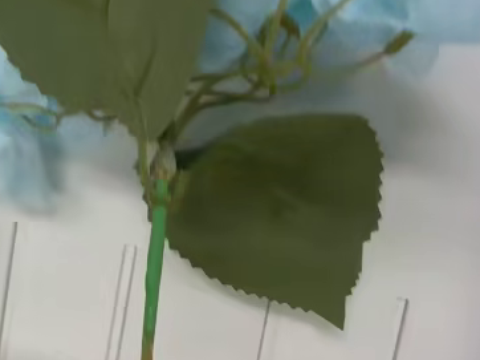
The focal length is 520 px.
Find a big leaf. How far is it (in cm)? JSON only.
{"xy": [295, 211], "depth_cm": 19.6}
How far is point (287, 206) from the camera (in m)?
0.196
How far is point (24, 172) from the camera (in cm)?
21.1
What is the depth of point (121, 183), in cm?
21.2
